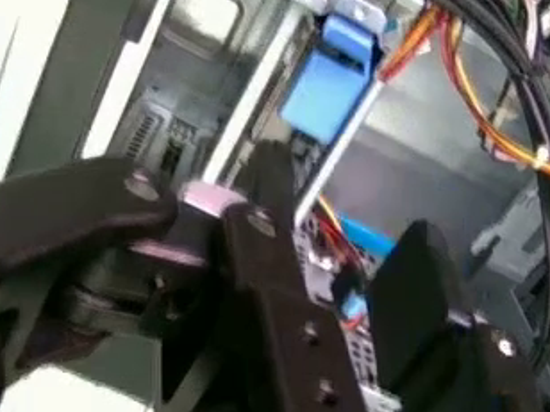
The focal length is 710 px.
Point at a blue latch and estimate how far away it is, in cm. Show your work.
Location: (333, 81)
Edges: (305, 133), (361, 27)
Apparent size = sqrt((361 - 305)^2 + (133 - 27)^2) = 120 px
True size: about 4.0 cm
Distance from the camera = focal length * true size / apparent size = 710 * 4.0 / 120 = 23.7 cm
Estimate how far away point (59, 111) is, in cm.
22.6
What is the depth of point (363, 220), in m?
0.439
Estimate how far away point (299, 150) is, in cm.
25.3
